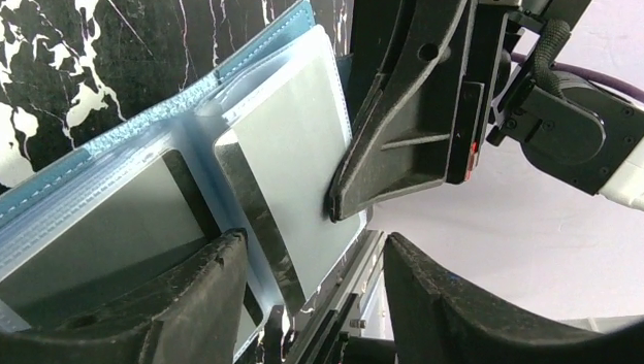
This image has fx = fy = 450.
Could you estimate how far pixel [272, 110] is from the camera? A rough figure will do. Tell me briefly. I'd say 132 millimeters.
How far back from the lens is pixel [342, 9]? A rough figure will do. Tell me briefly. Maybe 479 millimeters.
For this image, determine the depth of pixel [481, 60]. A rough figure will do. Tell me briefly. I'd say 219 millimeters.
